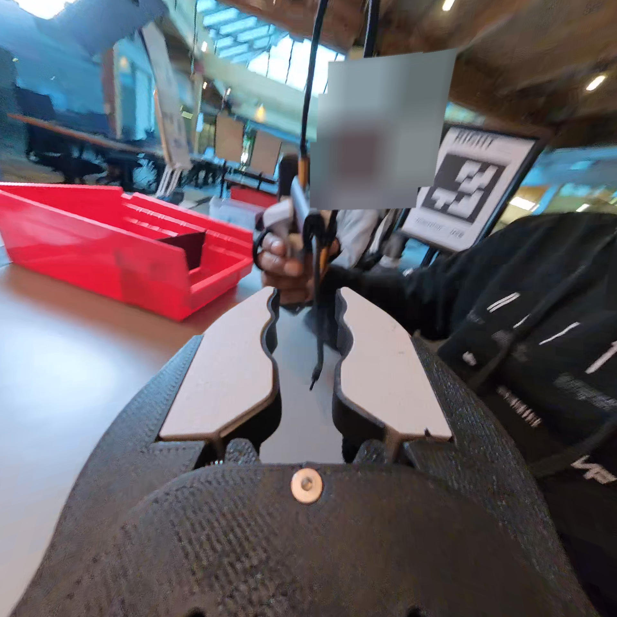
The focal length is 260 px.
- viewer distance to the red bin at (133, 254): 31.3 cm
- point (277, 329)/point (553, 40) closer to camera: point (277, 329)
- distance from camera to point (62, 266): 34.7 cm
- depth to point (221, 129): 218.3 cm
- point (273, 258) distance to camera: 25.2 cm
